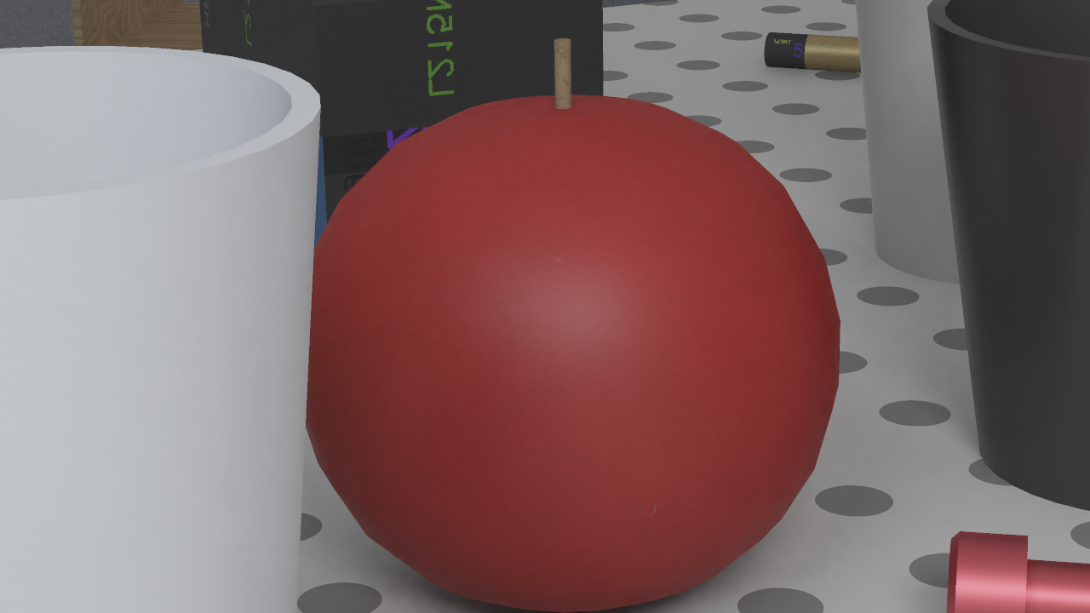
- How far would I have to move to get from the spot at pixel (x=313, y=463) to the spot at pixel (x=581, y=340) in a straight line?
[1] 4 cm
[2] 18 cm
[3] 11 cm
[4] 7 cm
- [3]
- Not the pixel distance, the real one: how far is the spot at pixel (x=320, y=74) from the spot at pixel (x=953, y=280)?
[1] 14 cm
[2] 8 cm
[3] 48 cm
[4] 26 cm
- [1]
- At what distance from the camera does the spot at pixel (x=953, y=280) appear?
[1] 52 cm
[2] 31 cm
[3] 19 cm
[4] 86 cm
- [1]
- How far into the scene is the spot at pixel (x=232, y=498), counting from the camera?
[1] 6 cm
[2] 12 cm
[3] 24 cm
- [3]
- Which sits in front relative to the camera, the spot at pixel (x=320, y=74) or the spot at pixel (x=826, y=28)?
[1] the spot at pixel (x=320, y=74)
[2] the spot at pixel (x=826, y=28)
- [1]
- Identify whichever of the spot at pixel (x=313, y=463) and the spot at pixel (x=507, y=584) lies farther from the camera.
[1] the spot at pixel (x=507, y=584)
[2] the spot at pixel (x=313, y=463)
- [2]
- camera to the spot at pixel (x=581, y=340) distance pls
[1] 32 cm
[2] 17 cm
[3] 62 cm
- [1]
